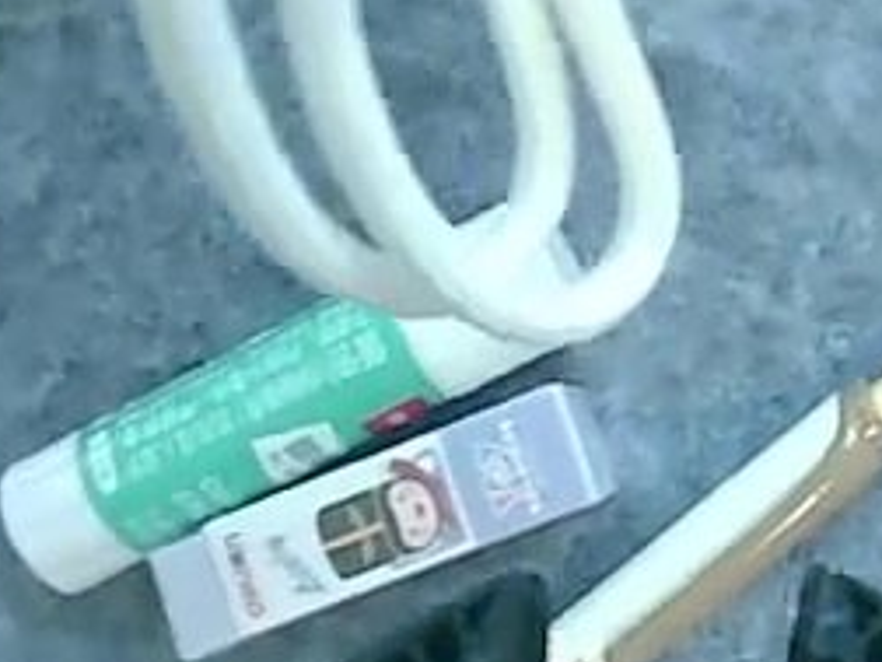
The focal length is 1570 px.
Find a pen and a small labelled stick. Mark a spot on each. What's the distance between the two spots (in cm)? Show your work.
Pen: at (743, 530), depth ≈ 20.7 cm
Small labelled stick: at (383, 523), depth ≈ 20.6 cm
Difference in the image plane ≈ 4.7 cm
Depth difference = 20.7 − 20.6 = 0.1 cm
Distance = √(difference in the image plane² + depth difference²) = √(4.7² + 0.1²) = 4.7 cm
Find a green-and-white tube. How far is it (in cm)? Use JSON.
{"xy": [257, 425], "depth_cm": 20.7}
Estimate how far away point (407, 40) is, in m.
0.224
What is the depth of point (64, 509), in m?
0.211
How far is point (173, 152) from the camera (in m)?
0.229
